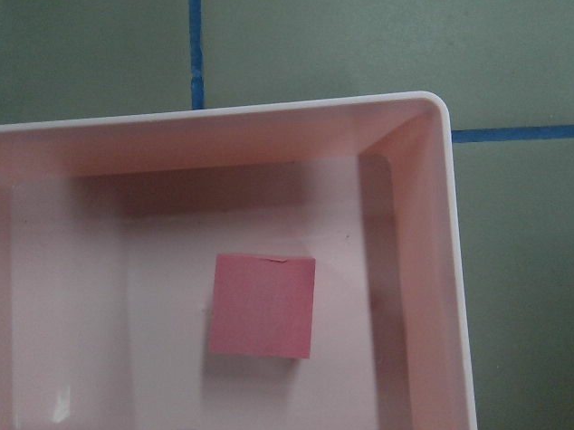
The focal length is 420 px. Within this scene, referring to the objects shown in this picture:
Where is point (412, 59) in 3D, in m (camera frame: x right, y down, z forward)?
(0.100, -0.124, 0.333)

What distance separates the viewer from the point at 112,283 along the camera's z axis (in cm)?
32.7

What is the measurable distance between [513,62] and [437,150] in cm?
16.1

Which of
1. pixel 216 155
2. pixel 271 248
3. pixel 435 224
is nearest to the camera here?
pixel 435 224

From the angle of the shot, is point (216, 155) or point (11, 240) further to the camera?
point (11, 240)

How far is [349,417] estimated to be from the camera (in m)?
0.311

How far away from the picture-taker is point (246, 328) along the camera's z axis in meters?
0.260

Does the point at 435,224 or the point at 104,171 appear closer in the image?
the point at 435,224

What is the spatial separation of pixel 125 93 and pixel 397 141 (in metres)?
0.220

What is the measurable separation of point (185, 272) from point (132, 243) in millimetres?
48

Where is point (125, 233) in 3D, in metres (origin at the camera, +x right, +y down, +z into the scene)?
(-0.127, 0.014, 0.330)

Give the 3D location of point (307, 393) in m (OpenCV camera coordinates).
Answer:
(0.015, 0.133, 0.314)

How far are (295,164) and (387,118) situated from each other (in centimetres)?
9.6

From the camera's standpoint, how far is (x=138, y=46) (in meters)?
0.344

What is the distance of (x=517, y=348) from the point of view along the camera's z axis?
12.28 inches

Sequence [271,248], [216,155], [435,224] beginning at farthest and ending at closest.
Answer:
[271,248]
[216,155]
[435,224]

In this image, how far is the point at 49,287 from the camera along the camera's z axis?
32.9cm

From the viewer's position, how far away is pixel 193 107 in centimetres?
33.8

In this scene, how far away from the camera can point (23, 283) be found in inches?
12.99

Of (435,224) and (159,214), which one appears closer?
(435,224)

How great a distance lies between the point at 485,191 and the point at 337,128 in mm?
140

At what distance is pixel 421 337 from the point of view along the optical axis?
0.279 m

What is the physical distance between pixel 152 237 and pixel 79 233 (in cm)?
5.9
